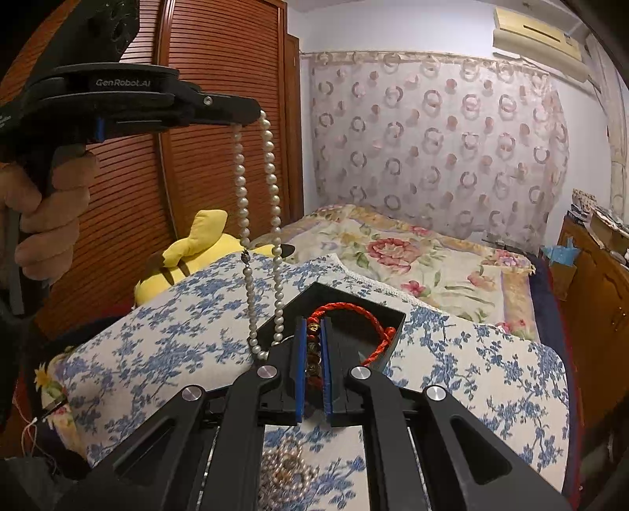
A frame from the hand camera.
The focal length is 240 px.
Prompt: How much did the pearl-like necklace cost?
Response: Can't tell from the photo.

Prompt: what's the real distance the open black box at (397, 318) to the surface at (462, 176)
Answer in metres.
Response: Somewhere around 1.865 m.

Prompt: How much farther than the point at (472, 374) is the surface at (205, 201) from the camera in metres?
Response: About 0.689 m further away.

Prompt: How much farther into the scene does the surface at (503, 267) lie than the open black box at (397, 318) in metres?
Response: Just about 0.647 m.

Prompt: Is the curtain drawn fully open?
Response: No, it's closed.

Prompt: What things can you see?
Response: A gripper, strands of pearl-like beads, a red strand, an open black box, a yellow plush toy, floral fabrics, a patterned curtain, wooden cabinets and an air conditioner.

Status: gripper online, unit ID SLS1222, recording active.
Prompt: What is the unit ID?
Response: The unit ID is SLS1222.

